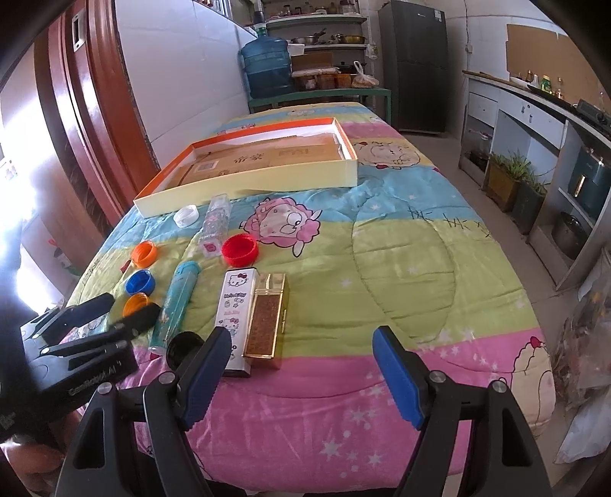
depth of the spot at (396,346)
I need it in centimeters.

9.1 centimeters

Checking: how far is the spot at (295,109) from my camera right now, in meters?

0.666 meters

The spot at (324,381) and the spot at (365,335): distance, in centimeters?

3.7 centimeters

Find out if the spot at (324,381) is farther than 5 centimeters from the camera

yes

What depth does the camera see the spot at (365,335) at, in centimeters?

13.5 centimeters

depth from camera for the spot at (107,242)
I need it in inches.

10.3 inches

